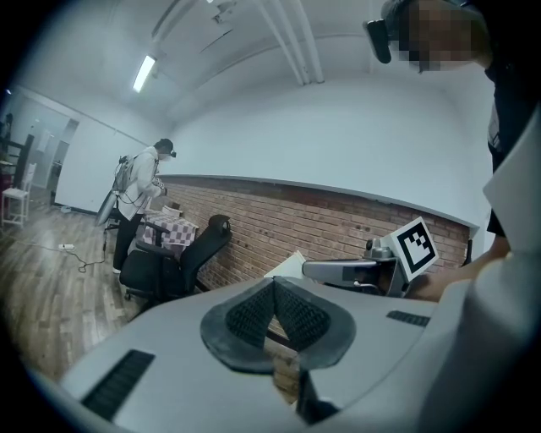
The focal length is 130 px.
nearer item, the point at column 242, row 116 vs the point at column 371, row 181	the point at column 371, row 181
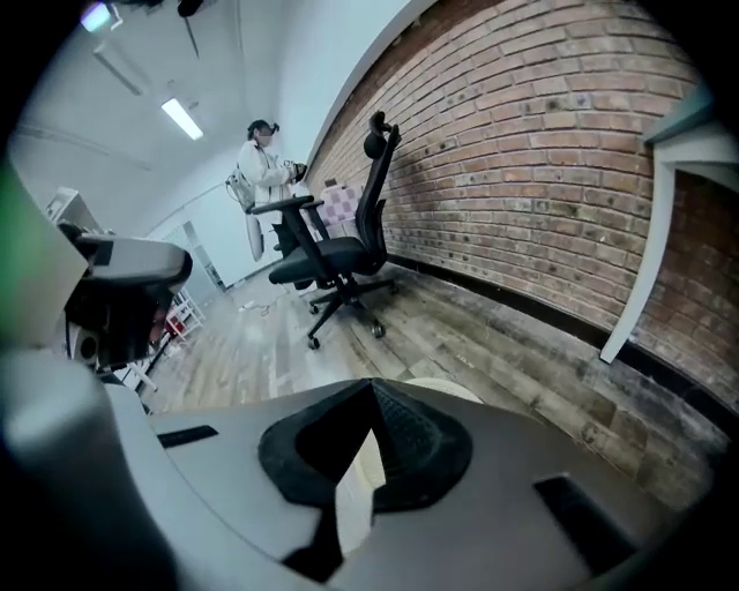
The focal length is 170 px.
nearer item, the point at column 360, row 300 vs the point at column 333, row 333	the point at column 333, row 333
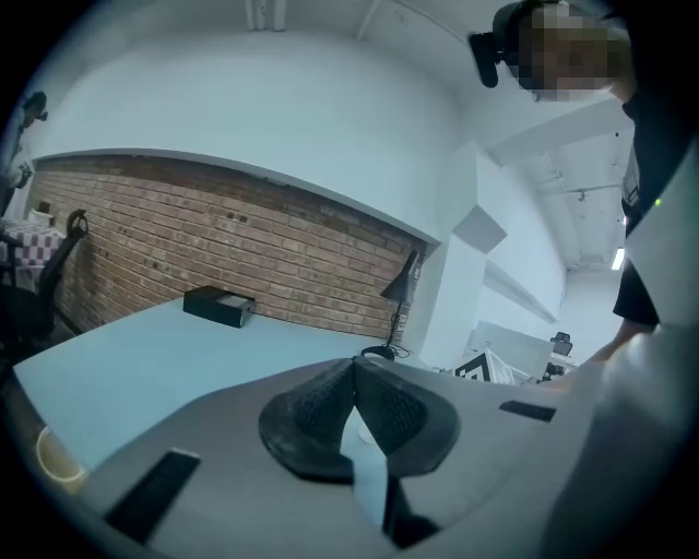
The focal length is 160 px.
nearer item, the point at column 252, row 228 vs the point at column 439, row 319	the point at column 252, row 228
